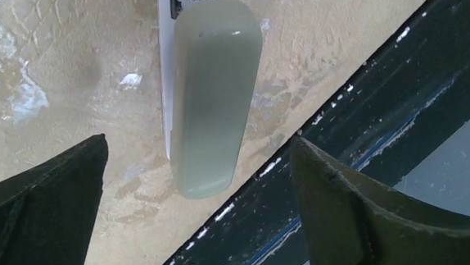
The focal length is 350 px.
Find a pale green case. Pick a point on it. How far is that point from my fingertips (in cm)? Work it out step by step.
Where the fingertips would meet: pixel (198, 144), depth ≈ 14.8 cm
Pale green case: pixel (213, 91), depth ≈ 12.5 cm
Forward = object depth − fingertip depth = 12.5 − 14.8 = -2.3 cm
Right of the fingertips ≈ 0.6 cm
Down from the fingertips ≈ -2.2 cm
Straight-line distance = √(forward² + right² + down²) = √((-2.3)² + 0.6² + (-2.2)²) = 3.2 cm
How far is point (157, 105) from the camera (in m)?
0.18
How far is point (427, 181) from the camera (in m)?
0.29
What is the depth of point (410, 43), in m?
0.21
